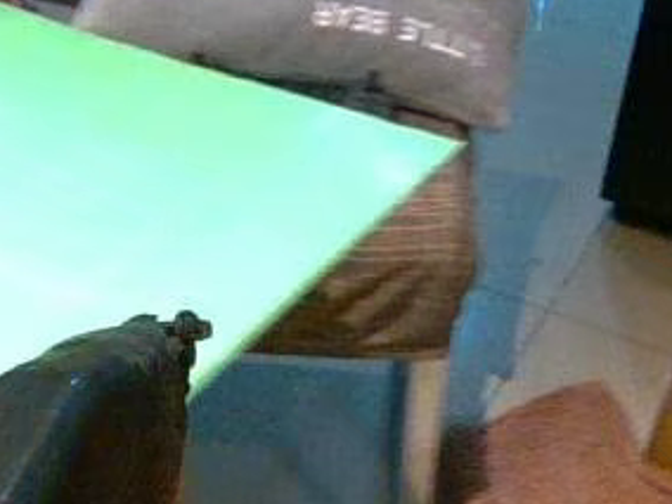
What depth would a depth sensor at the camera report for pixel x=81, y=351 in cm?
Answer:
Roughly 8.7 centimetres.
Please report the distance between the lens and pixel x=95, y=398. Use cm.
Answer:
Roughly 7.9 centimetres.
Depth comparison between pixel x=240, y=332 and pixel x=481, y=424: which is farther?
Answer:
Pixel x=481, y=424.
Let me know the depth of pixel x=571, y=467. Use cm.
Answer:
Roughly 104.8 centimetres.
